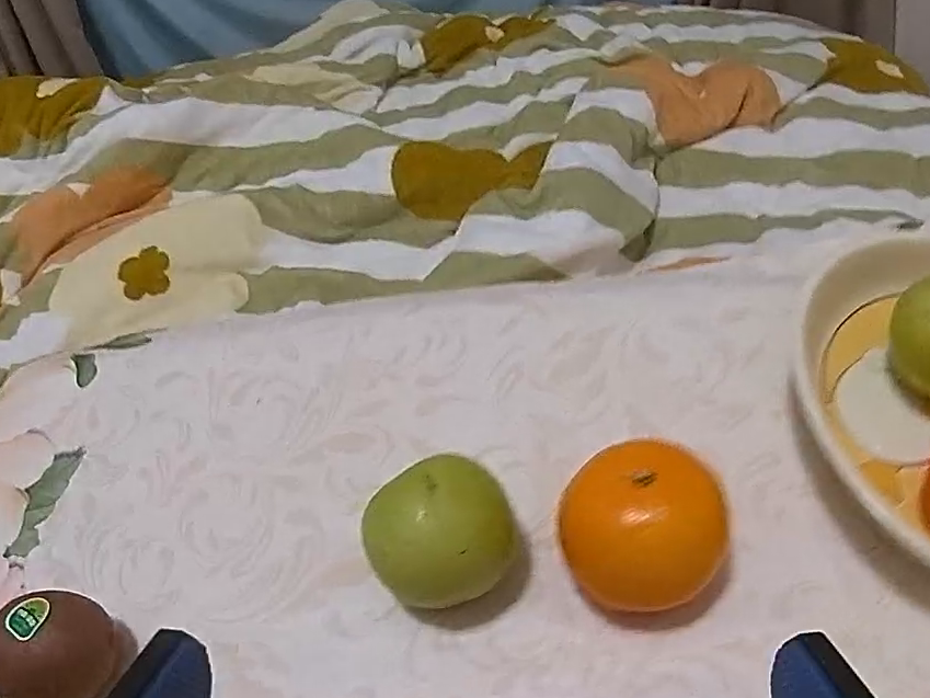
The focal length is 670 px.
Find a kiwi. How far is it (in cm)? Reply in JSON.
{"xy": [48, 643], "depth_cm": 20.9}
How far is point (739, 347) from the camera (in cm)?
29.3
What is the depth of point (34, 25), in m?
0.976
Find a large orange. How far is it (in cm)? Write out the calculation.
Location: (645, 511)
Edge pixels: (643, 439), (643, 613)
Span in the image = 613 - 439 = 174 px
True span ≈ 5.6 cm
Depth = focal length · true span / span in the image = 670 · 5.6 / 174 = 21.6 cm
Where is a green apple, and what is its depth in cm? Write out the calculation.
Location: (438, 530)
Edge pixels: (371, 568), (508, 500)
Span in the image = √((508 - 371)² + (568 - 500)²) = 153 px
True span ≈ 5.1 cm
Depth = focal length · true span / span in the image = 670 · 5.1 / 153 = 22.3 cm
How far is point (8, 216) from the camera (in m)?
0.742
